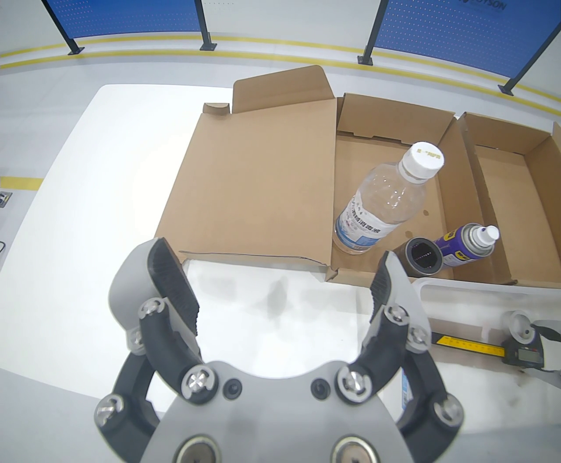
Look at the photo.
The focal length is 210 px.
which is deeper the dark cylinder at pixel [419, 256] or the spray can at pixel [472, 241]
Answer in a sentence.
In terms of distance to the camera, between the dark cylinder at pixel [419, 256] and the spray can at pixel [472, 241] the larger belongs to the dark cylinder.
Does a 9.4 cm opening suffice to grasp the spray can at pixel [472, 241] across its width?
Yes.
